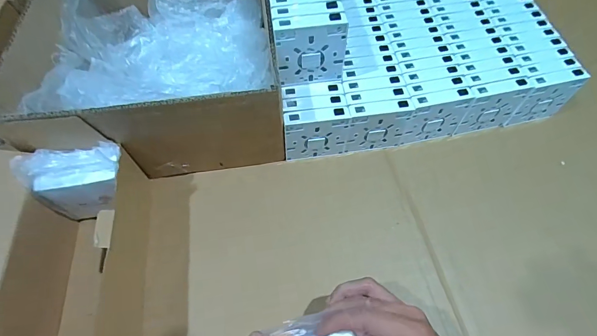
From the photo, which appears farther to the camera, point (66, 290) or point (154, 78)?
point (154, 78)

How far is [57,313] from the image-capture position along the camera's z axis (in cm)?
36.8

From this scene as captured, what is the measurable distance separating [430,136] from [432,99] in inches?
3.12

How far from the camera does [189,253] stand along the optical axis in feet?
1.35

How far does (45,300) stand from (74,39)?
0.34 metres

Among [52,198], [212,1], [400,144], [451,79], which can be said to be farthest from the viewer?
[212,1]

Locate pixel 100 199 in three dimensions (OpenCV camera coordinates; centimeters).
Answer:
(-23.9, 3.9, 39.5)

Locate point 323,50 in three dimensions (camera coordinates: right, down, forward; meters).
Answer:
(0.030, -0.143, 0.397)

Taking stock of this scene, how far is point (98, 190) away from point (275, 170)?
8.91 inches

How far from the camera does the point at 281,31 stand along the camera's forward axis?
1.218 feet

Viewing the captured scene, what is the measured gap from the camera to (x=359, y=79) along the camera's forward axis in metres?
0.45

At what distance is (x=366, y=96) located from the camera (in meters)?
0.43

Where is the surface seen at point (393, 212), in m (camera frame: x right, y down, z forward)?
(0.132, 0.062, 0.448)

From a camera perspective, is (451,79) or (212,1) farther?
(212,1)

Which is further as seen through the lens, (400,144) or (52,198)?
(400,144)

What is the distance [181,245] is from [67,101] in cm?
22.6

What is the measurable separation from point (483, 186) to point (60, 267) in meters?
0.57

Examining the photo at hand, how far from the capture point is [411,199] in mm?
451

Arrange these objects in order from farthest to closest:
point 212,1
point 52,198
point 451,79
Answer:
point 212,1 → point 451,79 → point 52,198

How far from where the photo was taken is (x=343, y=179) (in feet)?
1.58

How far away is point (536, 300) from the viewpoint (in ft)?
1.27

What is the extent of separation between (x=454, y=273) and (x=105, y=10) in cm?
66.2

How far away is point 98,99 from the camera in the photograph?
38.7 cm
